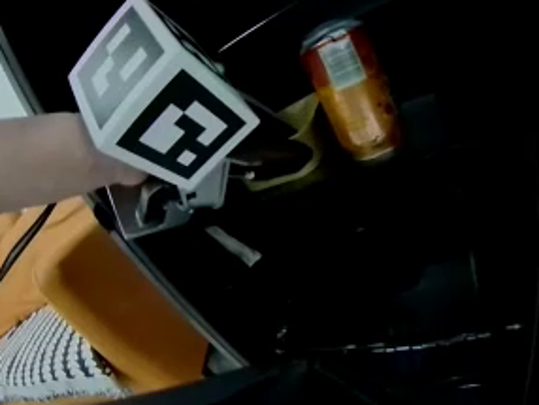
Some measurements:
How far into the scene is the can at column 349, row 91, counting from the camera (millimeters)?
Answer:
Approximately 216mm.
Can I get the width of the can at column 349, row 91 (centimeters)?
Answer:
5.7cm wide.
